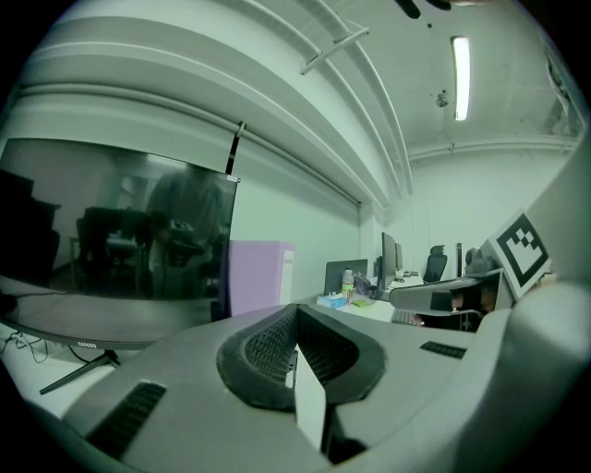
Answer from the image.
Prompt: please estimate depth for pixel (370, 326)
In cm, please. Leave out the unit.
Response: 6.7

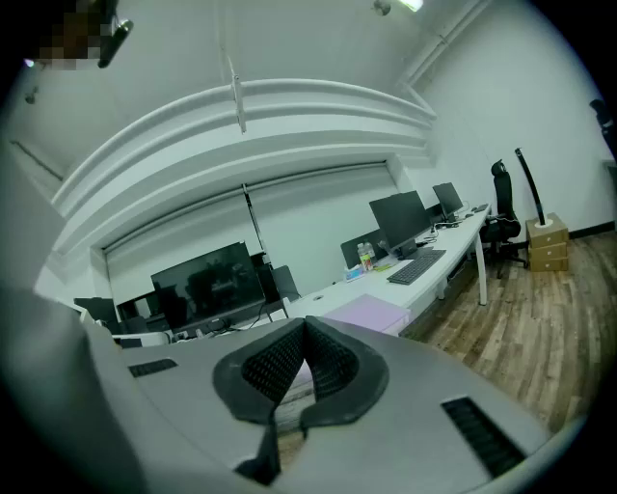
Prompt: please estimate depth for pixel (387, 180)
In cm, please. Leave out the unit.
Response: 160.6

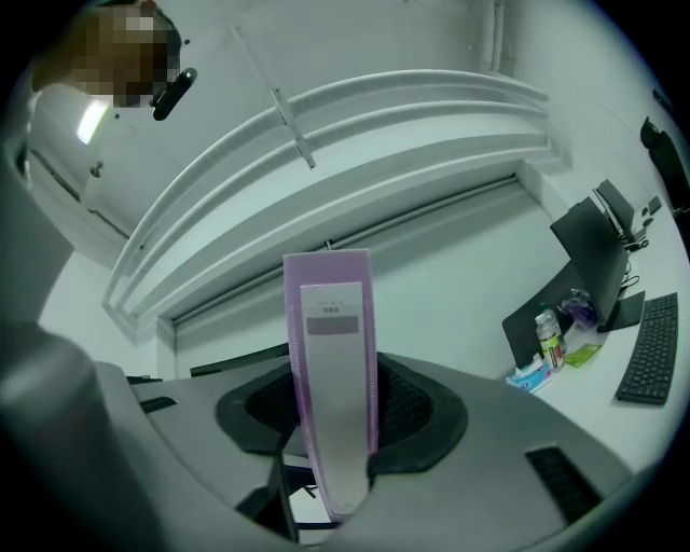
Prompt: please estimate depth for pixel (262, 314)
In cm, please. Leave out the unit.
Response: 98.1

